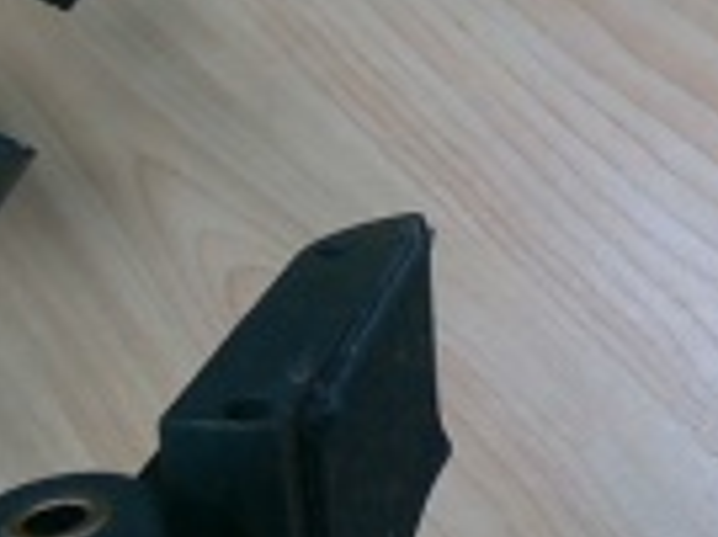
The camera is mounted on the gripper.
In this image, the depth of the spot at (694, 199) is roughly 25.6 cm.
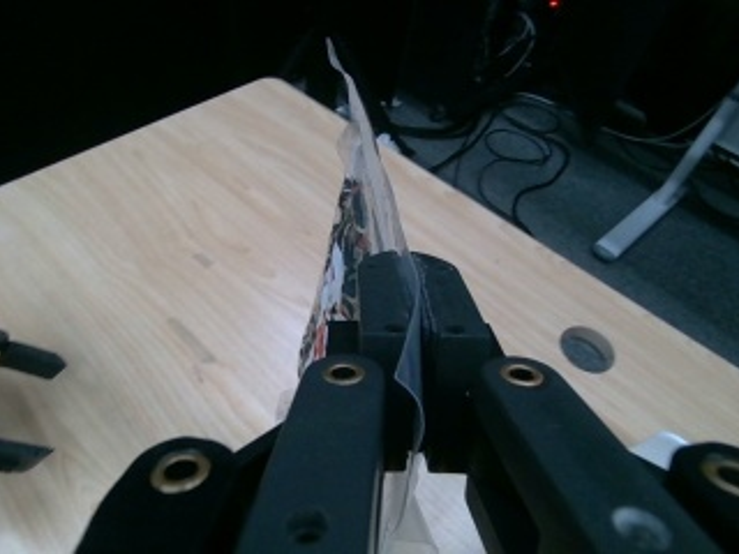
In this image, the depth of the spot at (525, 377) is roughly 7.5 cm.
